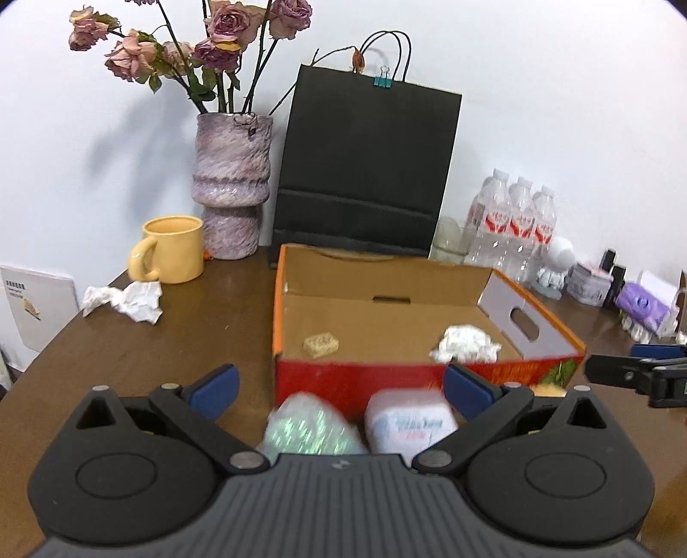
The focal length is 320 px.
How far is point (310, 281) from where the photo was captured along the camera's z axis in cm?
43.3

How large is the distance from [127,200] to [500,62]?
816 mm

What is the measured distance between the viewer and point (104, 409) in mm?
71

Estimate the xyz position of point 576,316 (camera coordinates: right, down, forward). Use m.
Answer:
(0.487, 0.060, 0.536)

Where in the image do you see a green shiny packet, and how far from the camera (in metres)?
[309, 429], 0.179 metres

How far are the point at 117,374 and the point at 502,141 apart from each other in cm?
71.3

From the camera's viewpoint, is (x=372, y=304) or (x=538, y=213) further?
(x=538, y=213)

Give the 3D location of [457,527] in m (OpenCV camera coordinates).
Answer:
(0.019, 0.040, 0.040)

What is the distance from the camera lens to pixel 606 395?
313 millimetres

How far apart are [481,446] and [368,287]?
389 millimetres

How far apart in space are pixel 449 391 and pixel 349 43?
0.577 metres

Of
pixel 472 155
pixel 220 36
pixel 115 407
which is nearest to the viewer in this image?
pixel 115 407

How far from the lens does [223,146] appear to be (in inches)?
16.36

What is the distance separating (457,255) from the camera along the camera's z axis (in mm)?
570

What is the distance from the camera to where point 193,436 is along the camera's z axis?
0.215 ft

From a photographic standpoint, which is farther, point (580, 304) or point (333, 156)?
point (580, 304)

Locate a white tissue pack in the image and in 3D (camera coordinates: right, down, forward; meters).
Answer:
[408, 423], at (0.048, 0.097, 0.211)

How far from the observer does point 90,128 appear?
477mm

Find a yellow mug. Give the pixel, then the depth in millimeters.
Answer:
(172,249), 392 millimeters

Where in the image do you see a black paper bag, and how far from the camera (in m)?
(365, 172), 0.459 m

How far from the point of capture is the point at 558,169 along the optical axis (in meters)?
0.553

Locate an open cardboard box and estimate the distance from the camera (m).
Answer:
(507, 374), 0.255 m

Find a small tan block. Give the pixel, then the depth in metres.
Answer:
(321, 344), 0.329 metres
